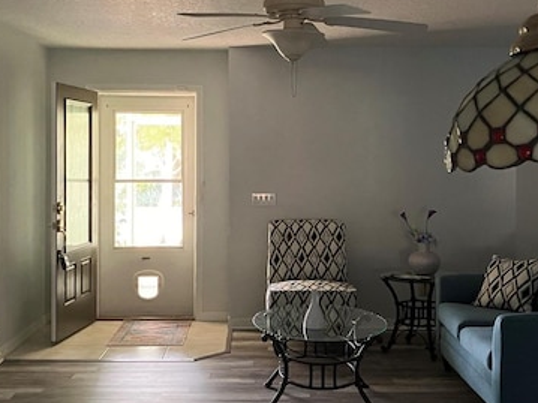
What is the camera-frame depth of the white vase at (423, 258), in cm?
567.2
